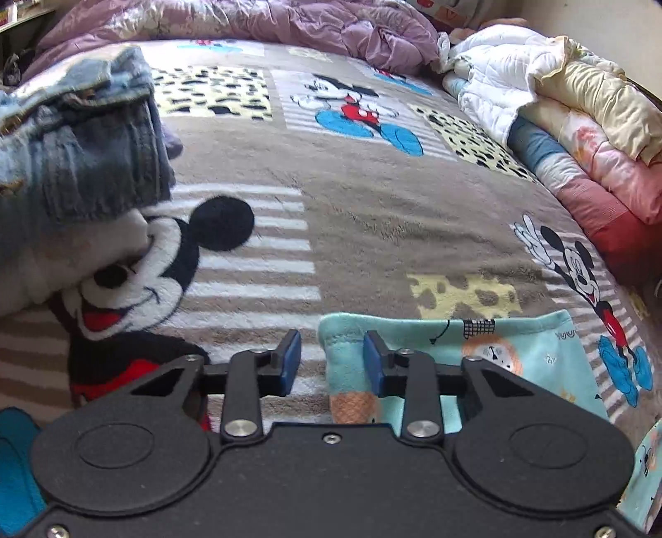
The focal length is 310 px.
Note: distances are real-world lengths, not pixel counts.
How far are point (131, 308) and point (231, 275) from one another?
0.238ft

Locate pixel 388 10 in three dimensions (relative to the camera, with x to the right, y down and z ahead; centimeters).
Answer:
(22.4, -100.4, 88.8)

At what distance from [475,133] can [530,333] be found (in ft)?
2.015

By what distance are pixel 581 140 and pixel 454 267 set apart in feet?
1.931

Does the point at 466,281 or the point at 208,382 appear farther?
the point at 466,281

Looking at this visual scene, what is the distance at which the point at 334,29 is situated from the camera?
873mm

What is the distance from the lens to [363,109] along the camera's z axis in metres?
0.511

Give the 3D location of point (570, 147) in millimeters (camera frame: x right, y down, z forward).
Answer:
(572, -284, 532)

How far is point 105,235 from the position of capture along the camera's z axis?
15.4 cm

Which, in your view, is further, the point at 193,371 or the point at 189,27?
the point at 189,27

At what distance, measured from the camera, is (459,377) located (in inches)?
3.33

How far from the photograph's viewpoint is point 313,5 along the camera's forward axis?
0.857 metres

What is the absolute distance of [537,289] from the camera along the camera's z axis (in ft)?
1.009

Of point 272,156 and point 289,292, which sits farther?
point 272,156

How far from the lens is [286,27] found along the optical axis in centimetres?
79.4

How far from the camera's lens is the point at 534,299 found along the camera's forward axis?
0.963 ft

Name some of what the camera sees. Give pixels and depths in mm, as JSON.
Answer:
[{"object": "purple duvet", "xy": [289, 25], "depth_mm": 792}, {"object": "teal fleece garment", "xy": [516, 352], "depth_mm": 224}, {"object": "Mickey Mouse blanket", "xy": [372, 215], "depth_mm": 289}, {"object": "folded denim jacket", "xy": [83, 165], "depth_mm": 106}]

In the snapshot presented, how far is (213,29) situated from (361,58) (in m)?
0.524
